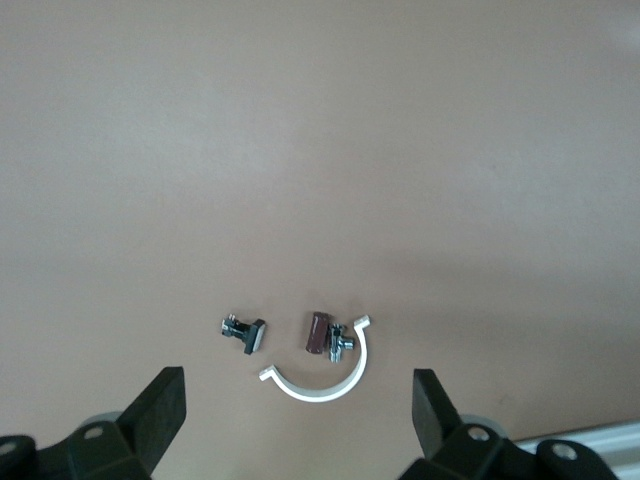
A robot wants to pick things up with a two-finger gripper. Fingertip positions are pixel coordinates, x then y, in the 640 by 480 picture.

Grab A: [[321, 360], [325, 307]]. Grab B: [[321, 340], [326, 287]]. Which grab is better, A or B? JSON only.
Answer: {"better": "A", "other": "finger_hits_object"}

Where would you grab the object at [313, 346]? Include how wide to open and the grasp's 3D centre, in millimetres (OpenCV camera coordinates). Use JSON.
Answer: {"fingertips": [[314, 357], [342, 319]], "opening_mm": 79, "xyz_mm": [8, 152, 625]}

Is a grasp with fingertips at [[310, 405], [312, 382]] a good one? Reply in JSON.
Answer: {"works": true}

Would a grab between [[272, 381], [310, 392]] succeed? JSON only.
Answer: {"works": false, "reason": "too_narrow"}

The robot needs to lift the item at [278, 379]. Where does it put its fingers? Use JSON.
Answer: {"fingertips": [[340, 373], [360, 383]]}

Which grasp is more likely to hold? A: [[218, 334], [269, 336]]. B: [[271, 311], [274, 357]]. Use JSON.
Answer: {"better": "A", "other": "misses"}

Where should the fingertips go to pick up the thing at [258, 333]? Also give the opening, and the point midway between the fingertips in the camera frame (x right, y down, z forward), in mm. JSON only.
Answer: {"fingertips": [[238, 353], [259, 312]], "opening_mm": 78, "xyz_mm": [-120, 143, 624]}

